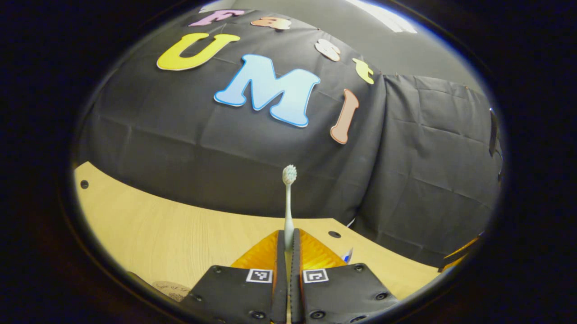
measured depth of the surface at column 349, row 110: 73cm.
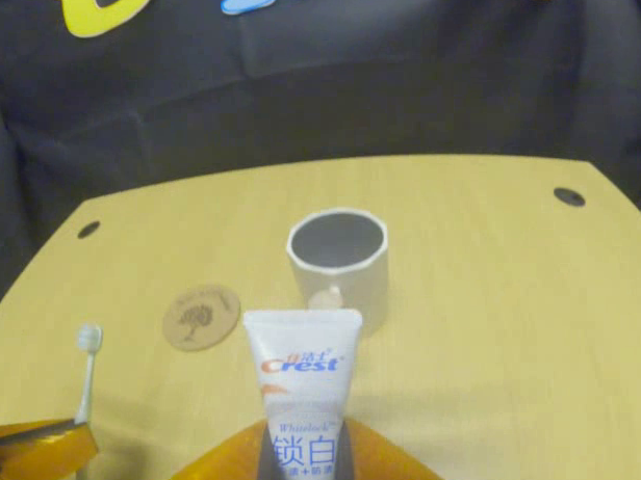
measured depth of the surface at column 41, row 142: 66cm.
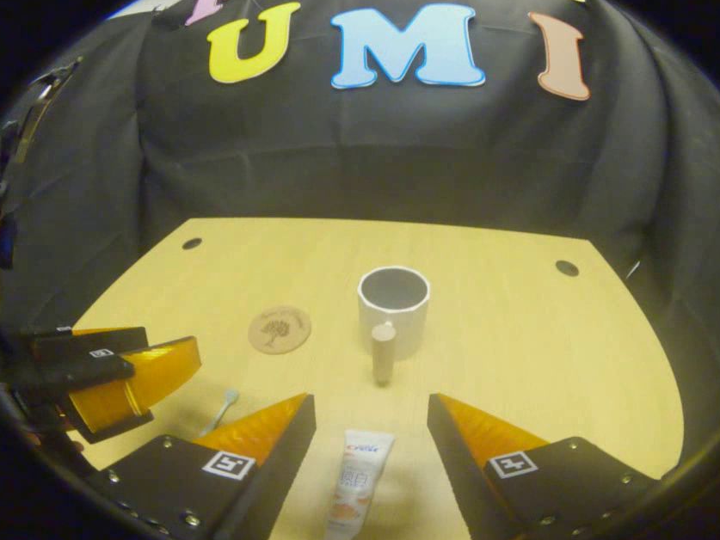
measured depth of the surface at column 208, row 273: 47cm.
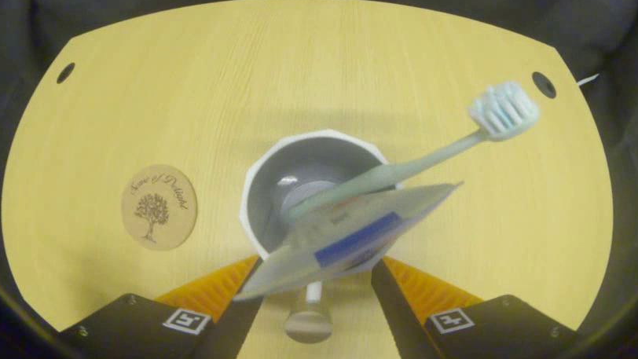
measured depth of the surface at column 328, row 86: 24cm.
